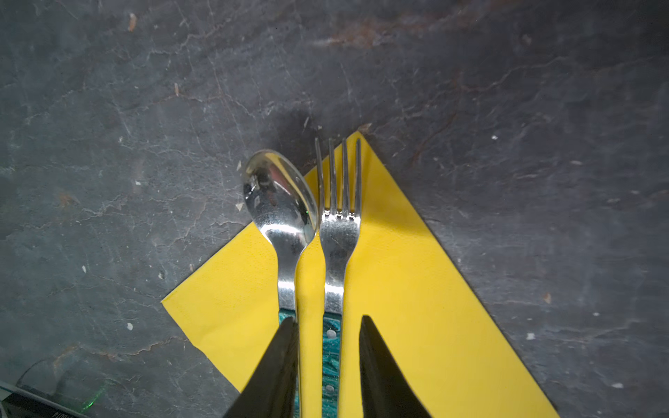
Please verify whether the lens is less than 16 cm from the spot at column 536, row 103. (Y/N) Y
